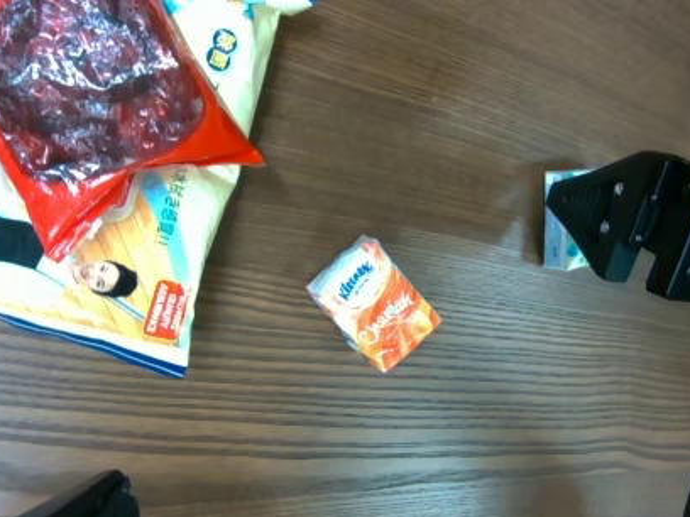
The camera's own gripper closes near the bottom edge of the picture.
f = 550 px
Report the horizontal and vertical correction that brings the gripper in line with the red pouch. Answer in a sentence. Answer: Relative to where the gripper currently aims, the red pouch lies 0.139 metres to the left and 0.059 metres up.
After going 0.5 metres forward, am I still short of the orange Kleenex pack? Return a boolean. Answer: False
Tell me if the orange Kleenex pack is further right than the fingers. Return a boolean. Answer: False
